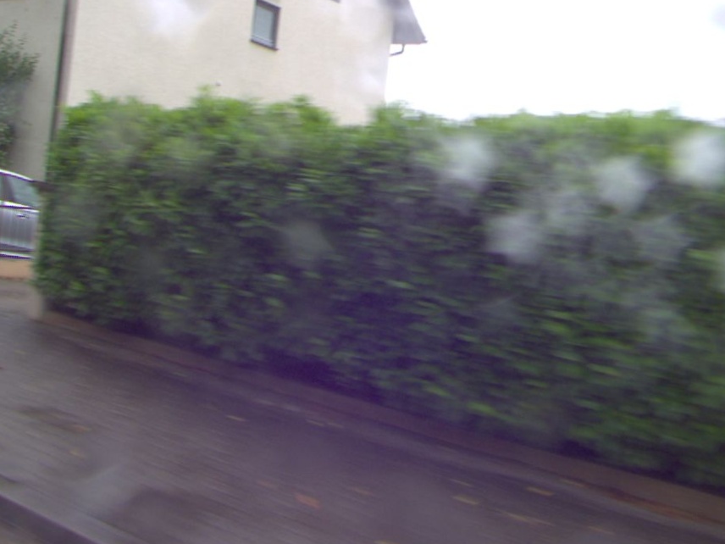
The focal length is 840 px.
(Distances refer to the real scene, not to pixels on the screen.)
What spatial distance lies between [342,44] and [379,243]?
59.7ft

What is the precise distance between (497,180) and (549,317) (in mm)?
865

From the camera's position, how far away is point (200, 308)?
21.0 ft

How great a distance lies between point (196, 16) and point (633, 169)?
592 inches

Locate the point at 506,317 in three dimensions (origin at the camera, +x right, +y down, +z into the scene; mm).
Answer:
(865, 257, 4975)

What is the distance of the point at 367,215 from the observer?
5.56 meters

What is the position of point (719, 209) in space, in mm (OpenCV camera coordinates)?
(1930, -323, 4440)

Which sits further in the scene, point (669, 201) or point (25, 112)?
point (25, 112)

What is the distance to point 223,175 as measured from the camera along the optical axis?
6.27 metres

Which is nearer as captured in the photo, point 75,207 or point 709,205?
point 709,205

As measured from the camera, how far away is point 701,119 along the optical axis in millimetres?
4961

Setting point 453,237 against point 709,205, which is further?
point 453,237

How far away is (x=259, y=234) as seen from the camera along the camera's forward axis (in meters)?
5.89

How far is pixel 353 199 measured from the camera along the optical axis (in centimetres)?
552

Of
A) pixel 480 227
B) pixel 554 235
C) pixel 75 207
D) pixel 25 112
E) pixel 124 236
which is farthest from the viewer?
pixel 25 112

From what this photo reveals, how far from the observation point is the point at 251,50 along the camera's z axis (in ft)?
64.4

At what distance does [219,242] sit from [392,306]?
60.5 inches

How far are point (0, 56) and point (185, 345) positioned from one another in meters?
11.6

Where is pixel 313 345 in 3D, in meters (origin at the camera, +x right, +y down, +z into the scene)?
(-0.33, 0.48, 5.74)

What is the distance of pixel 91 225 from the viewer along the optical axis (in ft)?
22.9

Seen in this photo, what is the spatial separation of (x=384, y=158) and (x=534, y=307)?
1389 mm

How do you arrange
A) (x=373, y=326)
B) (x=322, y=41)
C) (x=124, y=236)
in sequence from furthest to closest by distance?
(x=322, y=41) → (x=124, y=236) → (x=373, y=326)

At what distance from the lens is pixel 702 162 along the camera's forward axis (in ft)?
15.1
